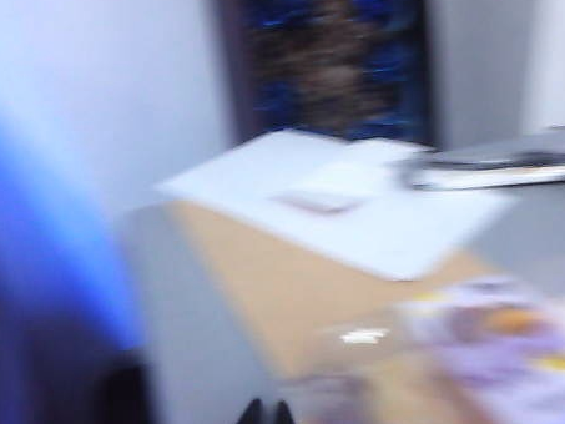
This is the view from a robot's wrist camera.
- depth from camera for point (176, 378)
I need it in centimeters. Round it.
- 27cm
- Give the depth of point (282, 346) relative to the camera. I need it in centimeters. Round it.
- 28cm
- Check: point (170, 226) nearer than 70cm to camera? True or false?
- true
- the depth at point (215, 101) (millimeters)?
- 686mm
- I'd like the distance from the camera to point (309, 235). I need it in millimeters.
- 364mm
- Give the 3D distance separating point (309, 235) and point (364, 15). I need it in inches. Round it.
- 13in
